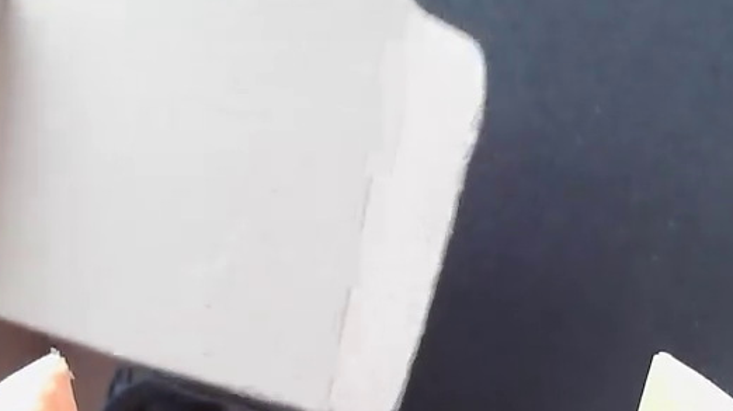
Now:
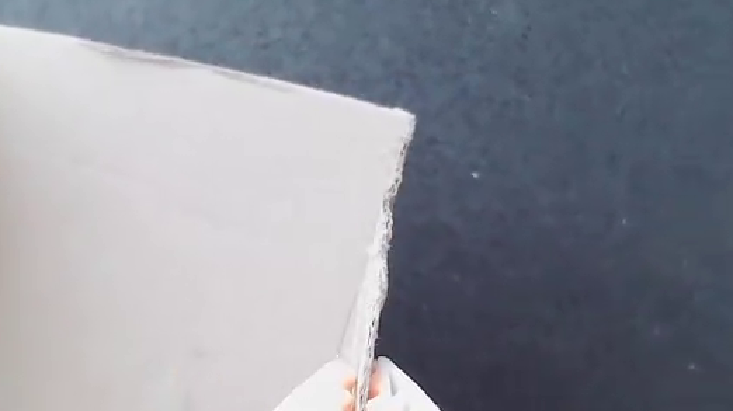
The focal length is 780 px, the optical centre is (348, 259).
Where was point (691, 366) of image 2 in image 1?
[661, 241]
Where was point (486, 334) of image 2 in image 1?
[479, 231]
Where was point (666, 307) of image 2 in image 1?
[631, 194]
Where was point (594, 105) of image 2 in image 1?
[547, 39]
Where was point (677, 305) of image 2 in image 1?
[640, 191]
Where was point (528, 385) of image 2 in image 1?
[521, 269]
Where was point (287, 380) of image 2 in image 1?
[328, 221]
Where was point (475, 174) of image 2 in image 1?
hidden
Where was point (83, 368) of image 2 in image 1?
[147, 247]
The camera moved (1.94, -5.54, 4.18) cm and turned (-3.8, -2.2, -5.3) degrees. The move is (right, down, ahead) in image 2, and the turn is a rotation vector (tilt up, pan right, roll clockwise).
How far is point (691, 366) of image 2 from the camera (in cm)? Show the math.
Match in image 1: (661, 241)
Lens distortion: too large to triangulate
Depth by eye ≈ 26.3 cm
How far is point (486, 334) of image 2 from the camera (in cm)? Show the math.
Match in image 1: (479, 231)
Lens distortion: small
With the camera's turn undone = (479, 231) rotated by (3.8, 2.2, 5.3) degrees = (515, 192)
Parallax in y = 192 - 334 = -142 px
Pixels from centre = 192 - 259 = -67 px
Depth = (focal length * move down - pixels from centre * move ahead) / parallax = (780 * (-5.54) - (-67) * 4.18) / (-142) = (-4321.2 - (-280.06)) / (-142) = -4041.14 / (-142) = 28.5 cm
